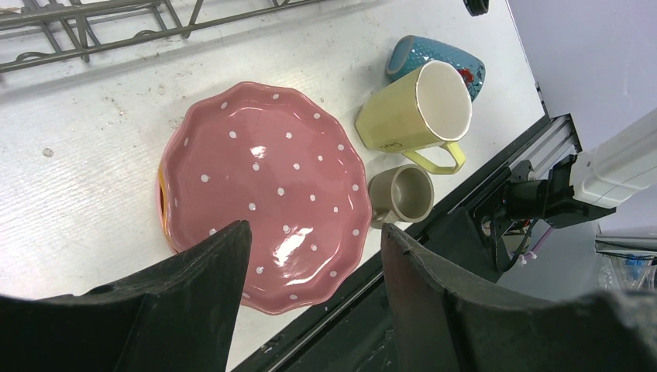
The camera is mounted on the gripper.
1. Is the blue mug to the right of the pink plate near <261, 166> or to the left of it, in the image?
right
2. In image coordinates, must the blue mug move up or down to reach the pink plate near <261, 166>?
down
